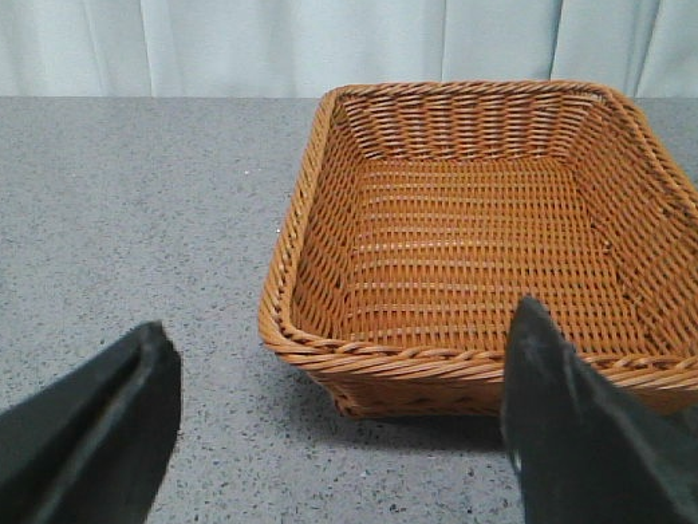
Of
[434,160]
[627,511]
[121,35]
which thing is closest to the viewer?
[627,511]

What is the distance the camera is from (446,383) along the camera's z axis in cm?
28.4

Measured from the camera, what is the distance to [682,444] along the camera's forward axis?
0.078 meters

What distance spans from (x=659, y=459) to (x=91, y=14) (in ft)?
2.350

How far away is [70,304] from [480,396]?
26.5 cm

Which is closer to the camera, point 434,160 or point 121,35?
point 434,160

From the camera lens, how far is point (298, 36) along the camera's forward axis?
67.5 cm

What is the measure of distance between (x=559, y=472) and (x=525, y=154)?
48.4 cm

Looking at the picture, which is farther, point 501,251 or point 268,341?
point 501,251

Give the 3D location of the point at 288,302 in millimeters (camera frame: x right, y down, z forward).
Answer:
(-28, 19, 309)

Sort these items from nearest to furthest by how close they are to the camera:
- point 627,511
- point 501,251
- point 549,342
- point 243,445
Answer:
point 627,511, point 549,342, point 243,445, point 501,251

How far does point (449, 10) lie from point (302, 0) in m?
0.149

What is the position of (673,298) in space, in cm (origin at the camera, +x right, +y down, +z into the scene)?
(17.8, 2.0, 36.3)

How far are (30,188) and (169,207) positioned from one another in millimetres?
128

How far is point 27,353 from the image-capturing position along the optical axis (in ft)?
1.263

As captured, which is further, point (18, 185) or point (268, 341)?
point (18, 185)

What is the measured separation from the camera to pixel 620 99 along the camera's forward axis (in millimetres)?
501

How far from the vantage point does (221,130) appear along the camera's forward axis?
64.1 cm

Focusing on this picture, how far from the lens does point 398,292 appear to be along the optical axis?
0.410 m

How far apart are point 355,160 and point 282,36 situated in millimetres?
222

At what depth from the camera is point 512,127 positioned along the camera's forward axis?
542 millimetres

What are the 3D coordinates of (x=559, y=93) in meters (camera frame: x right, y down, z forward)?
(0.172, -0.138, 0.531)

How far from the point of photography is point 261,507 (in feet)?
0.980
